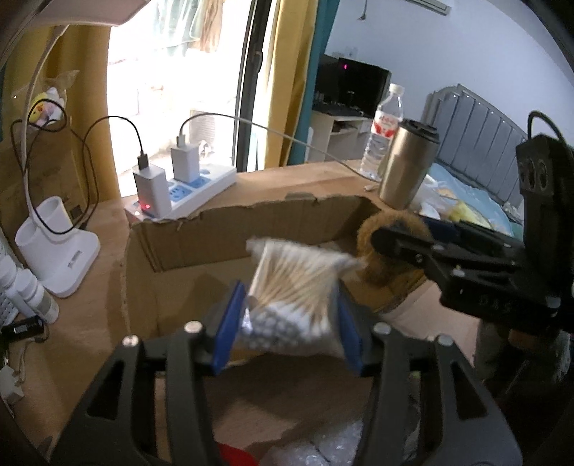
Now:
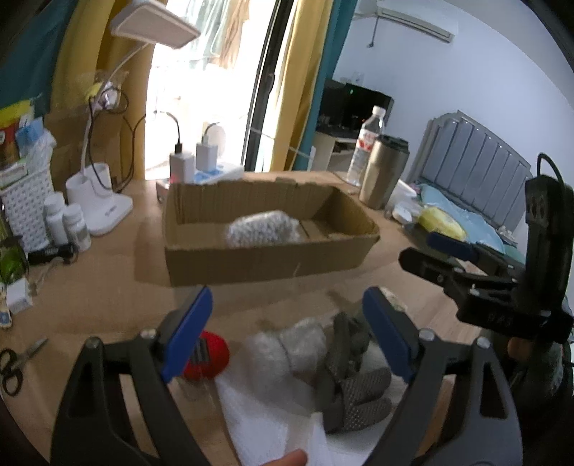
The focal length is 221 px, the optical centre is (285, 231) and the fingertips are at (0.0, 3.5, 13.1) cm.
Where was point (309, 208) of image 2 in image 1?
[330, 226]
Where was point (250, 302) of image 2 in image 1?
[270, 388]
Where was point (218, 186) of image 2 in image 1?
[200, 218]
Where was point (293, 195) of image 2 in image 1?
[310, 214]
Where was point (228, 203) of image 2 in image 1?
[219, 236]
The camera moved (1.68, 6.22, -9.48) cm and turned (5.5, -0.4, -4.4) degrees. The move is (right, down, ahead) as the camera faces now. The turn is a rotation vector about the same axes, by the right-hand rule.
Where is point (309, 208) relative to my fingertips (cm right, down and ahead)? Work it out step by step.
Match in image 1: (330, 226)
Lens distortion: small
Corrected for the turn = (330, 226) rotated by (-5.5, 0.4, 4.4) degrees = (331, 251)
Disparity in y = 251 − 208 = 43 px
Pixels from centre = 251 − 231 = 20 px
Depth = (focal length × move down − pixels from centre × move ahead) ÷ disparity = (221 × 6.22 − 20 × (-9.48)) ÷ 43 = (1374.62 − (-189.6)) ÷ 43 = 1564.22 ÷ 43 = 36.4 cm
Right of the camera = (x − centre x) × depth ÷ focal length = (309 − 285) × 36.4 ÷ 221 = 4.0 cm
Down from the camera = (y − centre y) × depth ÷ focal length = (208 − 231) × 36.4 ÷ 221 = -3.8 cm
Offset = (right, down, depth) − fingertips = (4.0, -3.8, 36.4) − (0.0, 3.5, 13.1) = (4.0, -7.3, 23.3) cm
Would closing now pinch that exact spot? no
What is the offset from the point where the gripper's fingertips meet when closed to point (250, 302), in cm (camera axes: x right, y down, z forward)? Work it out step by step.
Match in image 1: (270, 388)
Lens distortion: too large to triangulate
Depth ≈ 22.8 cm
Right of the camera ≈ -3.8 cm
Down from the camera ≈ 7.7 cm
Offset = (right, down, depth) − fingertips = (-3.8, 7.7, 22.8) − (0.0, 3.5, 13.1) = (-3.8, 4.2, 9.7) cm
Would closing now pinch that exact spot? no
